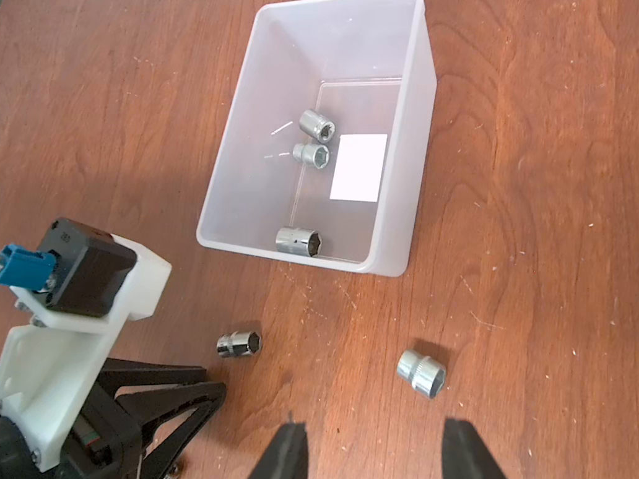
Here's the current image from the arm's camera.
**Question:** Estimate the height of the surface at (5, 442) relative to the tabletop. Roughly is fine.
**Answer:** 12 cm

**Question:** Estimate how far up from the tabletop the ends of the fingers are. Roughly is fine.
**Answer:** 15 cm

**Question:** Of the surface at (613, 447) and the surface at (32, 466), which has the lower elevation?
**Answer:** the surface at (613, 447)

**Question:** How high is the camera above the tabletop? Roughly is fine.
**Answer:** 25 cm

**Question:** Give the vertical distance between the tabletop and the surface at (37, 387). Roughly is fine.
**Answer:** 12 cm

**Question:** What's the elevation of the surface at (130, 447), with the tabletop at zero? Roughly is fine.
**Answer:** 8 cm

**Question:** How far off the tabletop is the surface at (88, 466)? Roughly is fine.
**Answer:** 10 cm

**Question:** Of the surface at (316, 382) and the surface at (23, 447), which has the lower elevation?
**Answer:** the surface at (316, 382)

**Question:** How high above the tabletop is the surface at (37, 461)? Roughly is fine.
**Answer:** 11 cm

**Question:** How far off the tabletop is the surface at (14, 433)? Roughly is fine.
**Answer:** 12 cm

